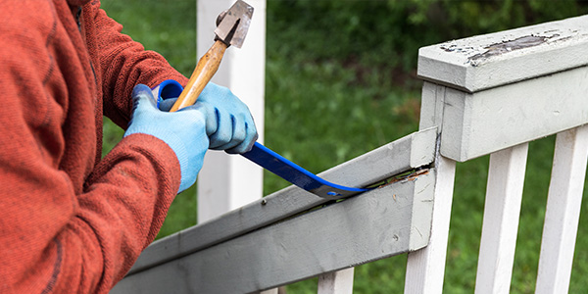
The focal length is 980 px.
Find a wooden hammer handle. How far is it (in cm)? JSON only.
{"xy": [201, 75], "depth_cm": 139.6}
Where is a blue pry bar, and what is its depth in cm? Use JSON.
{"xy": [298, 173], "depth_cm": 140.7}
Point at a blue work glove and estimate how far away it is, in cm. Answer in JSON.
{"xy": [171, 131], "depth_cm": 132.6}
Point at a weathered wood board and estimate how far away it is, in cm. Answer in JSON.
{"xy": [294, 198], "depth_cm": 148.0}
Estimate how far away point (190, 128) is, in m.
1.345
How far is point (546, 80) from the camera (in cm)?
135.0
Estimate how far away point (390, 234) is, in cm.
137.4
